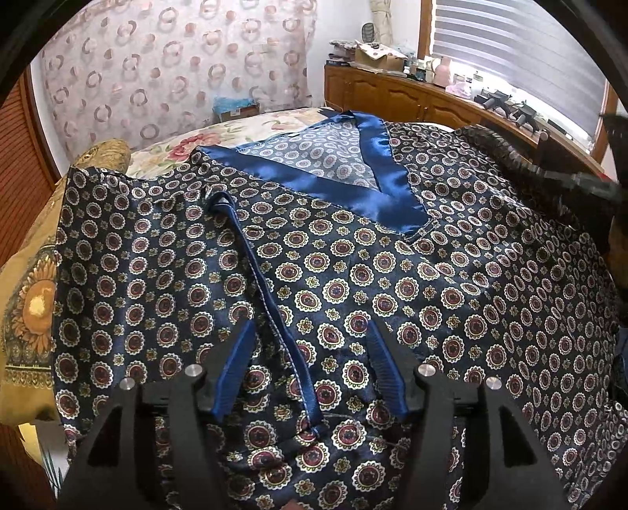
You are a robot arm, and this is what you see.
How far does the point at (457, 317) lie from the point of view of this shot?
approx. 11.6 cm
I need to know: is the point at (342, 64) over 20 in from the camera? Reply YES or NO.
YES
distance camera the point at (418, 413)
approx. 5.7 cm
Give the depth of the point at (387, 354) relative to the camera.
approx. 8.4 cm
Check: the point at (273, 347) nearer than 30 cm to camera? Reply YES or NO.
YES
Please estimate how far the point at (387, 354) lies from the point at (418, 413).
approx. 2.9 cm
